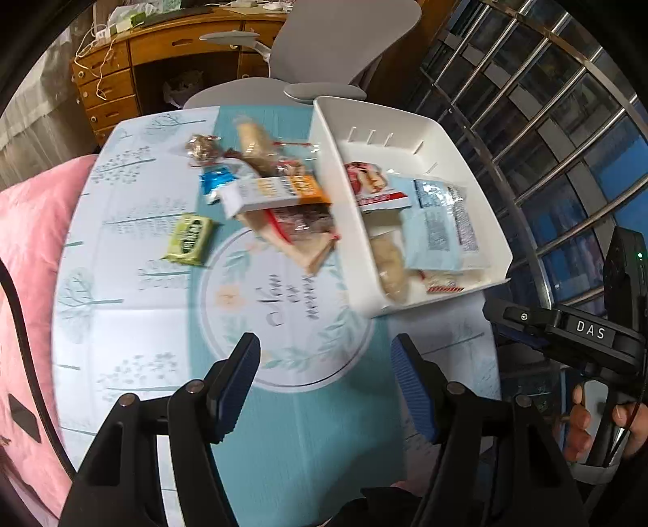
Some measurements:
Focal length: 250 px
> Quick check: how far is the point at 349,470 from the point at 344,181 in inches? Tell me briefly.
I'd say 12.8in.
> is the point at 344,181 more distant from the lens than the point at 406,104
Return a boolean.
false
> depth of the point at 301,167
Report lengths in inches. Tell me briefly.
12.1in or so.
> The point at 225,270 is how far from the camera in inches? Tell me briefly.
Roughly 10.7in from the viewpoint.
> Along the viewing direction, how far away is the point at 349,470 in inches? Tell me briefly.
Approximately 8.8in.
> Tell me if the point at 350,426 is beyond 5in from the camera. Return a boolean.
true
